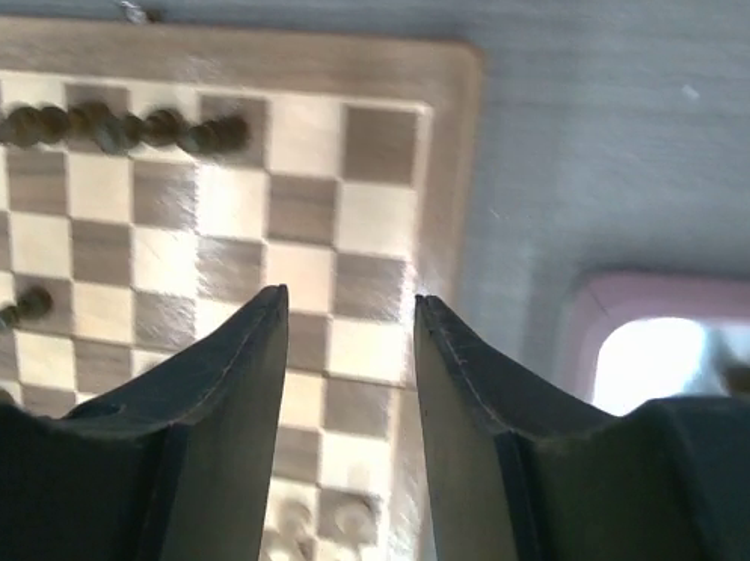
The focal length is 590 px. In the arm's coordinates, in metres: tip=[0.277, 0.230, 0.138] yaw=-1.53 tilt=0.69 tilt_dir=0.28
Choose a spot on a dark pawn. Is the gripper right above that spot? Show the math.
Dark pawn: at (33, 303)
Where the gripper would land: (397, 231)
Error right in the picture ≈ -0.165 m
Error up in the picture ≈ -0.039 m
Picture right, in the arm's axes = (cos(yaw), sin(yaw)) = (cos(-1.53), sin(-1.53)) = (0.041, -0.999)
Picture up, in the arm's axes = (-sin(yaw), cos(yaw)) = (0.999, 0.041)
Move = error right × picture right + error up × picture up = -0.165 × (0.041, -0.999) + (-0.039) × (0.999, 0.041) = (-0.046, 0.163) m
Goal = tip + move = (0.277, 0.230) + (-0.046, 0.163) = (0.231, 0.393) m
Length of the move = √((-0.046)² + 0.163²) = 0.169 m
Lined up (within 0.02 m)? 0.169 ≥ 0.02, so no
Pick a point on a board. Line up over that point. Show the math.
Board: at (148, 243)
Where the gripper would land: (397, 231)
Error right in the picture ≈ -0.111 m
Error up in the picture ≈ -0.011 m
Picture right, in the arm's axes = (cos(yaw), sin(yaw)) = (cos(-1.53), sin(-1.53)) = (0.041, -0.999)
Picture up, in the arm's axes = (-sin(yaw), cos(yaw)) = (0.999, 0.041)
Move = error right × picture right + error up × picture up = -0.111 × (0.041, -0.999) + (-0.011) × (0.999, 0.041) = (-0.016, 0.110) m
Goal = tip + move = (0.277, 0.230) + (-0.016, 0.110) = (0.261, 0.340) m
Length of the move = √((-0.016)² + 0.110²) = 0.111 m
Lined up before moving (within 0.02 m)? 0.111 ≥ 0.02, so no
